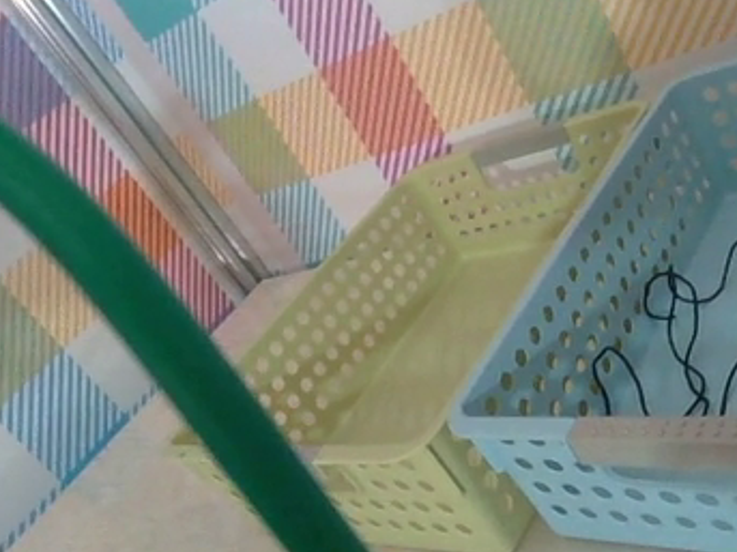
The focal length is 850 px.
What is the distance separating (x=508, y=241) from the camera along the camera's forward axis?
622 mm

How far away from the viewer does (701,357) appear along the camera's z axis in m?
0.399

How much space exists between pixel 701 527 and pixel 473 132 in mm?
443

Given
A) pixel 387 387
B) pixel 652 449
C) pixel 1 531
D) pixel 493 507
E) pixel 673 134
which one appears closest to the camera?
pixel 652 449

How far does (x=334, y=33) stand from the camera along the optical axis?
2.297 ft

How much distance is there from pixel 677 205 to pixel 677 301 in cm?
6.3

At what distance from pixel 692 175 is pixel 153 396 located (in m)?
0.600

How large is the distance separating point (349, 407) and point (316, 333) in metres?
0.053

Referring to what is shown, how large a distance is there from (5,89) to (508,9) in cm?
49.4

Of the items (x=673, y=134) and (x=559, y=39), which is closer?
(x=673, y=134)

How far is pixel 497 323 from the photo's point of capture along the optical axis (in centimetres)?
54.6

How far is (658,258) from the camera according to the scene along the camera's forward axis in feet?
1.481

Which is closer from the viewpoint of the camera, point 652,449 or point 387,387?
point 652,449

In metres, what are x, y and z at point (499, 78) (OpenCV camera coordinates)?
(0.099, -0.148, 0.637)

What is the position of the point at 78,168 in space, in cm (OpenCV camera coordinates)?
(-28.1, -10.4, 87.4)

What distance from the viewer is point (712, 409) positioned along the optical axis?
366mm

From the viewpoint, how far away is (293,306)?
0.552m

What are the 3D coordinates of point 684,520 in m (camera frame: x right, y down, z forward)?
(0.117, 0.091, 0.297)

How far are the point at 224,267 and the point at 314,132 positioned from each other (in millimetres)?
239

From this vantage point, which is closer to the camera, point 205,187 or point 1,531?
point 1,531

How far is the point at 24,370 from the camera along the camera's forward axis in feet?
2.646

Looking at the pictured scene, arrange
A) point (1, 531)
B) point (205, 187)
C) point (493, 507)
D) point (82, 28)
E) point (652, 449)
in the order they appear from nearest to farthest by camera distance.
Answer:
point (652, 449), point (493, 507), point (1, 531), point (82, 28), point (205, 187)

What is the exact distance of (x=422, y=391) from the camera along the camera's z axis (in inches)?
20.89
